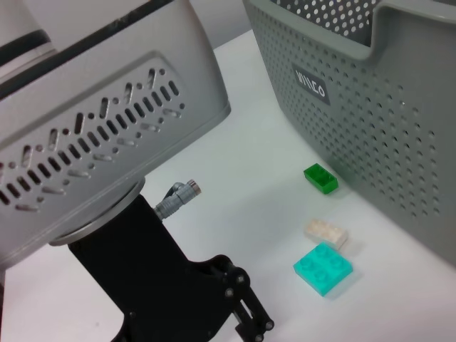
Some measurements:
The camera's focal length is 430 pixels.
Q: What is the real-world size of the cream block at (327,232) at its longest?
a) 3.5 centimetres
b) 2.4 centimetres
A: a
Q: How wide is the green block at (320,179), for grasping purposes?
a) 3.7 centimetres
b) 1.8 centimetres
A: b
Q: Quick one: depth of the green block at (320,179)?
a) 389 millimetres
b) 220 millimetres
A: a
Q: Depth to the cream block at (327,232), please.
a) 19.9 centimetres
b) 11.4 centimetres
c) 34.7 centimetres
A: c
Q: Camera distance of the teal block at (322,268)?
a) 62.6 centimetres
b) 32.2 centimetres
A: b
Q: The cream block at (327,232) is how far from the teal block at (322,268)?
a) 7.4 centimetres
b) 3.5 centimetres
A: b
